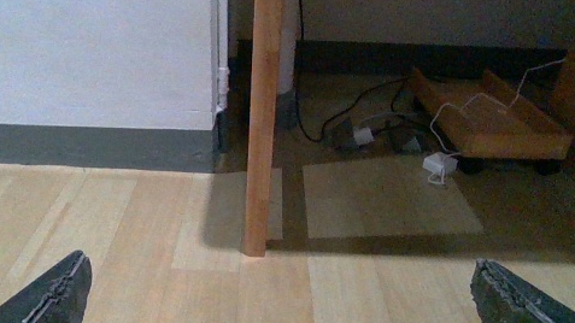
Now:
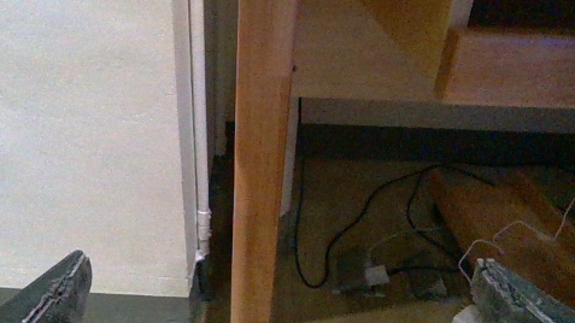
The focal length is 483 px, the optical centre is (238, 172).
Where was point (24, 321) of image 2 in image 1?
on the gripper
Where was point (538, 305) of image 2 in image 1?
on the gripper
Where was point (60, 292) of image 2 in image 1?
on the gripper
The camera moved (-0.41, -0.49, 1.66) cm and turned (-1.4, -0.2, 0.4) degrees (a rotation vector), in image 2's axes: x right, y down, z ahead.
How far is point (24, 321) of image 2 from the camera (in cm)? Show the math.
Same point in image 1: it moves with the camera, so can't triangulate
Estimated depth ≈ 7.6 cm
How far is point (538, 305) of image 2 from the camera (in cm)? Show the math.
Same point in image 1: it moves with the camera, so can't triangulate
Estimated depth ≈ 8.3 cm
